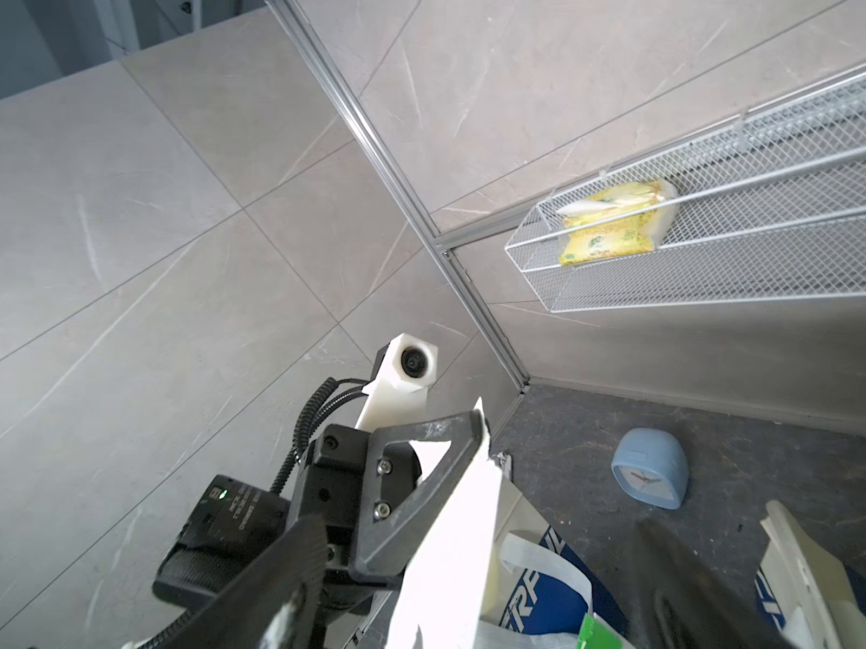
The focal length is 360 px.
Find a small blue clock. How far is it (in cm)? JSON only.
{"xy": [651, 467], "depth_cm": 50.7}
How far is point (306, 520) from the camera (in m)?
0.090
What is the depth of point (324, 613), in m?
0.160
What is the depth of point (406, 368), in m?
0.245
